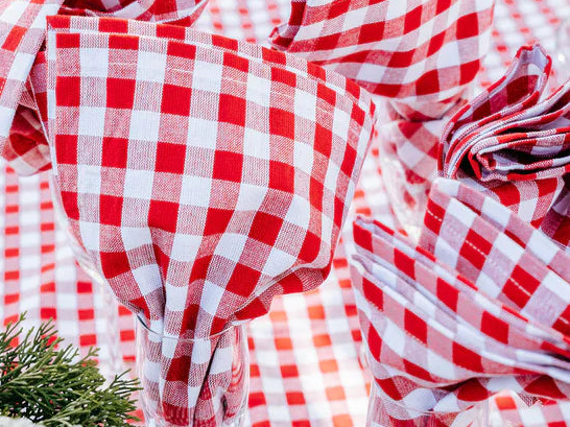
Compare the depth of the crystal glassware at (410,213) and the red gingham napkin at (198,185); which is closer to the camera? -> The red gingham napkin
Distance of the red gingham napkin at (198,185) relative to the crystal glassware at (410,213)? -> 9.5 inches
